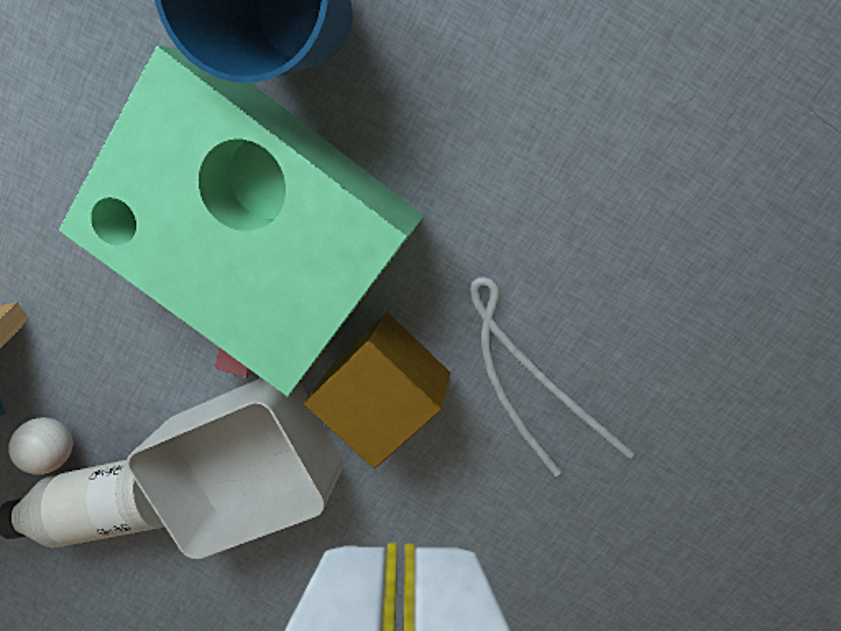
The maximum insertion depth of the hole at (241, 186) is 4.4 cm.
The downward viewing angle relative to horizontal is 71 deg.
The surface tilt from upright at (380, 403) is 90 deg.
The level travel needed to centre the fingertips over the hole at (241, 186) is 14.0 cm.
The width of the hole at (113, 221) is 2.9 cm.
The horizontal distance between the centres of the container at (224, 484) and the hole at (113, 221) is 18.9 cm.
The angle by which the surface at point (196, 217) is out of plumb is 90 deg.
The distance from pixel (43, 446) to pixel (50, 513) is 5.0 cm.
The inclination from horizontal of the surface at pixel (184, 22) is 83 deg.
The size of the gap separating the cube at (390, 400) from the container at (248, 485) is 2.5 cm.
